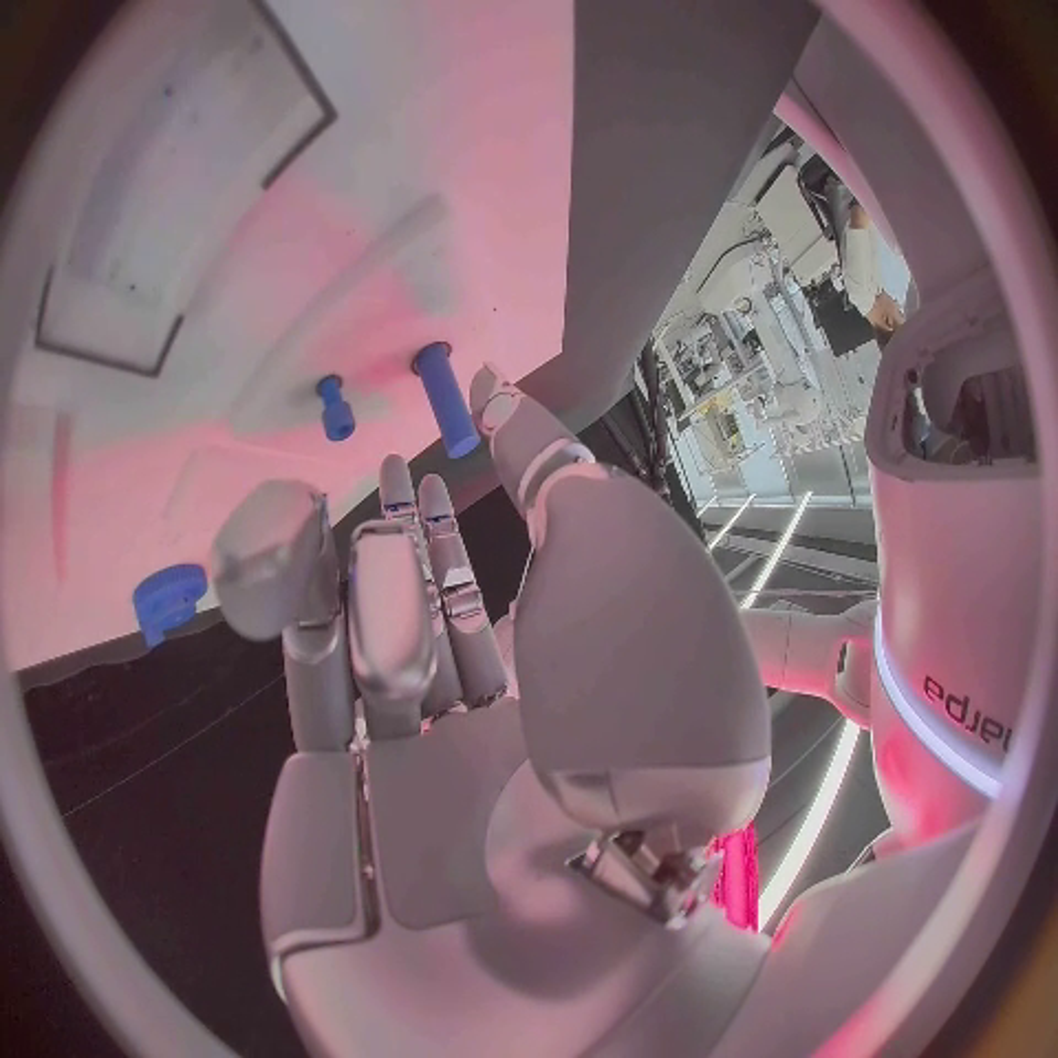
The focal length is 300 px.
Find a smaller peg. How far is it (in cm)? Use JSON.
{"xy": [333, 406], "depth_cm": 10.3}
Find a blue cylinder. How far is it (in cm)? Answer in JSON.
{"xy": [441, 397], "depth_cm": 13.2}
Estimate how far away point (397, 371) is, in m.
0.134
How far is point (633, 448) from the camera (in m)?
0.676
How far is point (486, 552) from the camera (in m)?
0.676
